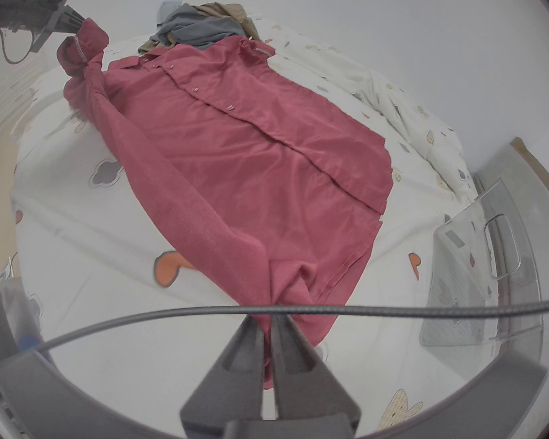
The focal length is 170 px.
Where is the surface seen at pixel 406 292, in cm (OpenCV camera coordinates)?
(16.1, 8.9, 17.0)

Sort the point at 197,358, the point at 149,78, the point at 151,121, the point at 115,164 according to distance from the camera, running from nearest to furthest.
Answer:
the point at 197,358 → the point at 115,164 → the point at 151,121 → the point at 149,78

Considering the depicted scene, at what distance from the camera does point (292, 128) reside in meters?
0.248

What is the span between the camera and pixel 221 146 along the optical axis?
0.194m

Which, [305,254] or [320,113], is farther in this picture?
[320,113]

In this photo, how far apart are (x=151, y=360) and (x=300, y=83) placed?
589 mm

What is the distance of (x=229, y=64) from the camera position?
322 mm

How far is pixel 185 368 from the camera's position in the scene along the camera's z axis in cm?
9.2

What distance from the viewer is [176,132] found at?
18.5 cm

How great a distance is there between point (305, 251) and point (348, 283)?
0.171 ft

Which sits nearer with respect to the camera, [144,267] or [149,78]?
[144,267]

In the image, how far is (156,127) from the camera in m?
0.183

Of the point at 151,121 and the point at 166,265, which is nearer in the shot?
the point at 166,265

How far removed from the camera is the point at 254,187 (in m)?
0.176

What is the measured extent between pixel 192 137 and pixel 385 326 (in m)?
0.306

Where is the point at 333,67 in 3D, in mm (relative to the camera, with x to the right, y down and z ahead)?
(217, -545, 482)

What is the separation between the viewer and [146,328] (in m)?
0.097

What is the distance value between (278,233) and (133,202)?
0.143 m

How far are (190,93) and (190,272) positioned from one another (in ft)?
0.955

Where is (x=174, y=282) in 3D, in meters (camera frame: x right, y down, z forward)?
(-0.078, 0.049, 0.119)

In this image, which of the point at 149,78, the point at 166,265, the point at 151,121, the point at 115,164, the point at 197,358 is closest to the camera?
the point at 197,358

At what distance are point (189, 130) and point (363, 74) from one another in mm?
606

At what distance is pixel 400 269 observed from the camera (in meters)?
0.184
